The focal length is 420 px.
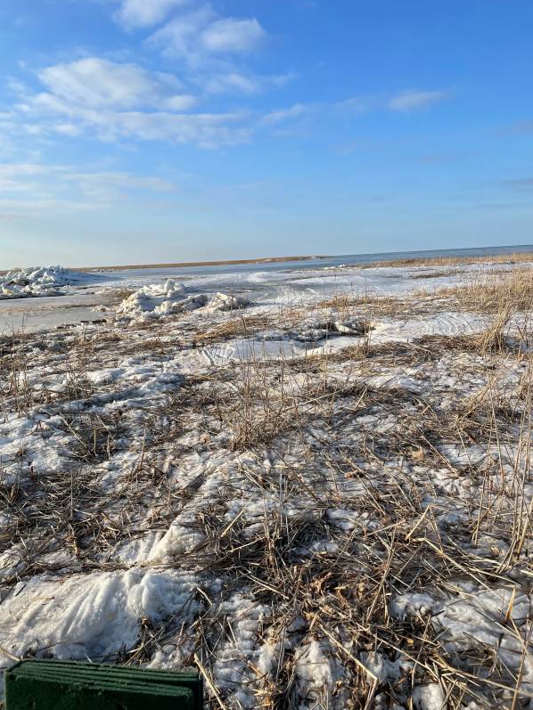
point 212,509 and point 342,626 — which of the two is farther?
point 212,509

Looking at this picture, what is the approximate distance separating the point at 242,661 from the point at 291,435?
1.70m

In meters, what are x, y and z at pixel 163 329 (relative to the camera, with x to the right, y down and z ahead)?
(-1.95, -0.49, 7.91)

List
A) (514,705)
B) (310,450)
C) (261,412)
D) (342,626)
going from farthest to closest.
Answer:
(261,412)
(310,450)
(342,626)
(514,705)

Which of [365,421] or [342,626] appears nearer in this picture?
[342,626]

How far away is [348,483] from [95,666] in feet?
6.05

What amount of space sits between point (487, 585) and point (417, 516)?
1.60 feet

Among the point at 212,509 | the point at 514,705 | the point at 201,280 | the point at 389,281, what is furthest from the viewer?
the point at 201,280

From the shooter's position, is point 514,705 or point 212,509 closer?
point 514,705

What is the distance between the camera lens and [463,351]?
5.00m

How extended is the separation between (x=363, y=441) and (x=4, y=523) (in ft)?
7.31

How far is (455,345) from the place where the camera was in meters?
5.25

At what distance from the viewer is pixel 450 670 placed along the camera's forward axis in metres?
1.36

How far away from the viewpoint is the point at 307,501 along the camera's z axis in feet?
7.61

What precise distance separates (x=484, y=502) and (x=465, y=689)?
109cm

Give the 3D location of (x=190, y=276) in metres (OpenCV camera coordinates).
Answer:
(-5.38, -5.54, 29.45)

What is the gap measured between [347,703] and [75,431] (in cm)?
272

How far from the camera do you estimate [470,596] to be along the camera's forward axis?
1.64m

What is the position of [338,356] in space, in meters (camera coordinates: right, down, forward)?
(0.87, 0.02, 5.05)

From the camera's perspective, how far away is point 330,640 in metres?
1.49

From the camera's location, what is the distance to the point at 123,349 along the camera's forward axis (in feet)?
20.6

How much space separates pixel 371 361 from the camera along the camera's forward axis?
475 cm

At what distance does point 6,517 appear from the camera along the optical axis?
231 centimetres
